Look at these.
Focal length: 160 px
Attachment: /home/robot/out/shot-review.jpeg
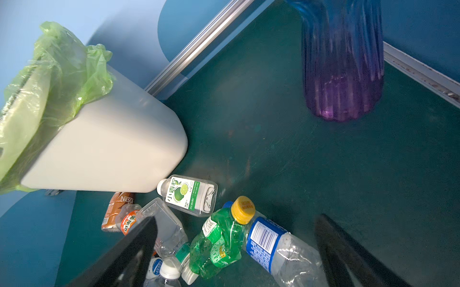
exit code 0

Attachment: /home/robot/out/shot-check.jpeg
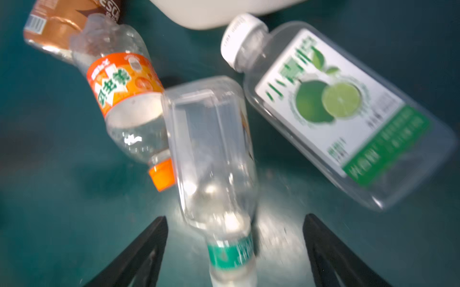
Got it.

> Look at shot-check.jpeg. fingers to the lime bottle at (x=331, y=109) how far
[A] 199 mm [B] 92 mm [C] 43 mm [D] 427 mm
[B]
